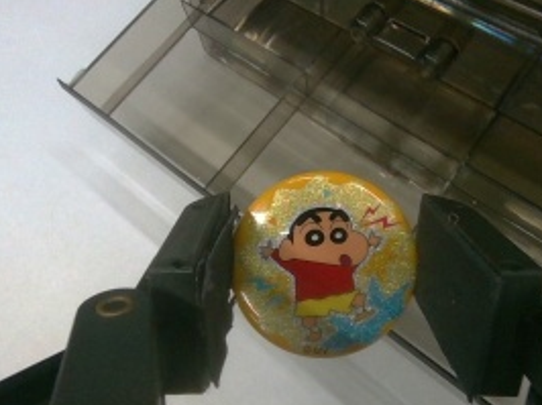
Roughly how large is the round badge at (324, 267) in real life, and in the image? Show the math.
Actual size: about 3.6 cm
Endpoints: (324, 171), (324, 355)
Apparent size = 355 - 171 = 184 px
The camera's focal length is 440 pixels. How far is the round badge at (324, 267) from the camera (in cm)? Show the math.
Depth = focal length * actual size / apparent size = 440 * 3.6 / 184 = 8.6 cm
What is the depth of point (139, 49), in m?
0.202
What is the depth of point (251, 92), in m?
0.243
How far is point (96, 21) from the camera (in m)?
0.273
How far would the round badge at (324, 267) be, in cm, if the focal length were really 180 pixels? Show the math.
Depth = focal length * actual size / apparent size = 180 * 3.6 / 184 = 3.5 cm
